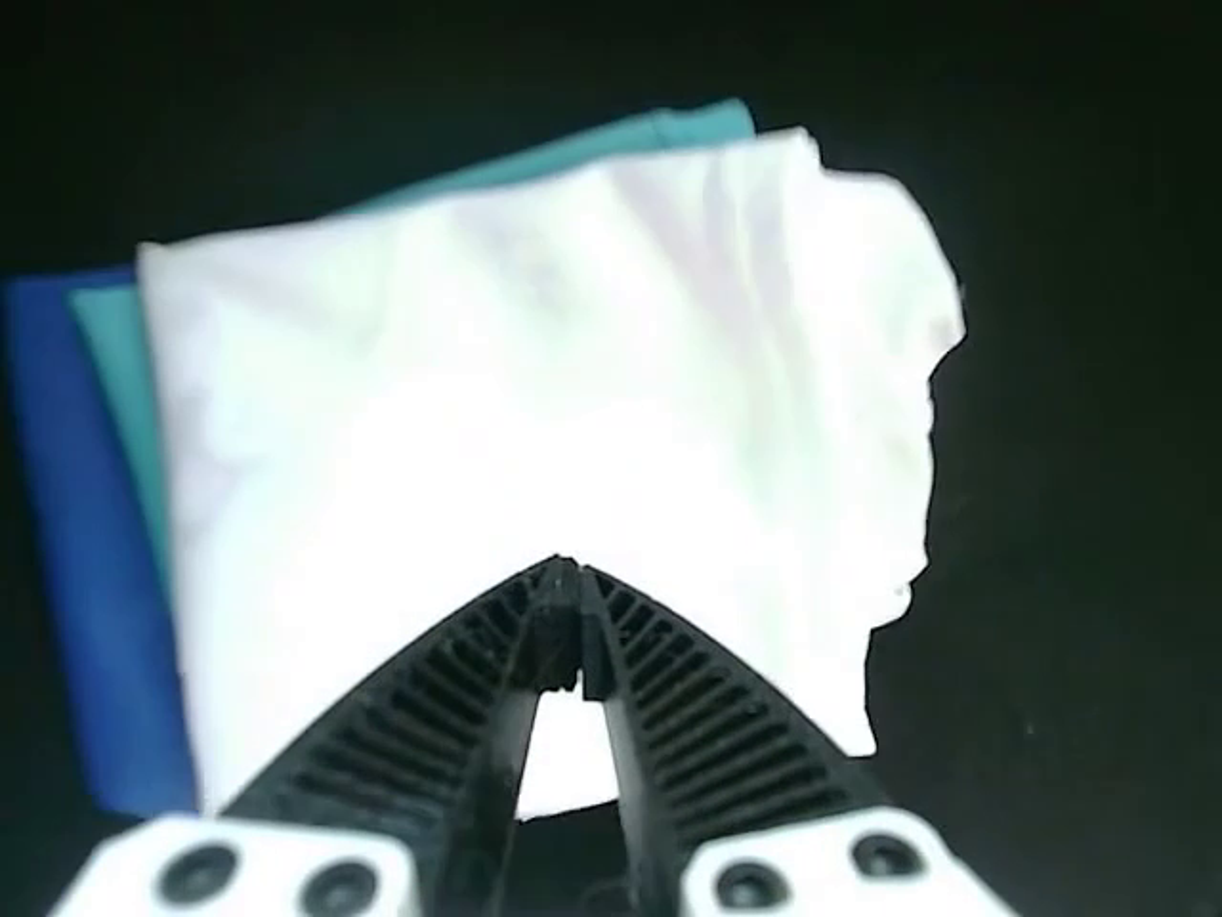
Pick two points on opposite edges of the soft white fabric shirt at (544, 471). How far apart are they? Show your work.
Actual size ≈ 20.6 cm
Opposite edges: (172, 511), (929, 431)
Size in the image = √((929 - 172)² + (511 - 431)²) = 761 px
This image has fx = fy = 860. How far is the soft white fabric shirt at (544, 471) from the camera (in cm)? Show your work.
Distance = focal length × actual size / size in the image = 860 × 20.6 / 761 = 23.3 cm
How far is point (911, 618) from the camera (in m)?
0.255
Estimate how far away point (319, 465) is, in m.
0.217
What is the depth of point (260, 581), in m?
0.210
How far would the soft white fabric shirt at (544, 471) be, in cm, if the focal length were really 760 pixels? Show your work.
Distance = focal length × actual size / size in the image = 760 × 20.6 / 761 = 20.6 cm
